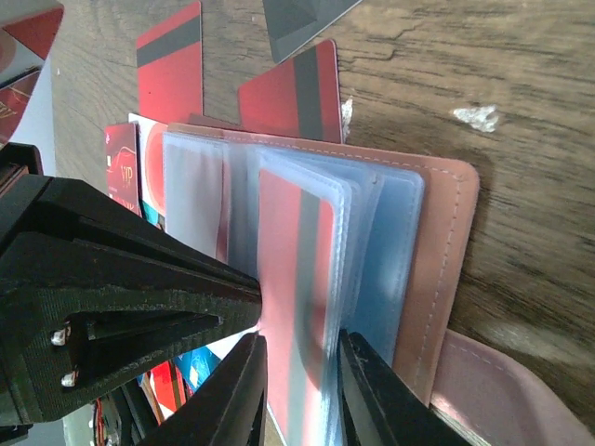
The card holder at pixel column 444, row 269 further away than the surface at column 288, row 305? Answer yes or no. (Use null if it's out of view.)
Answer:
no
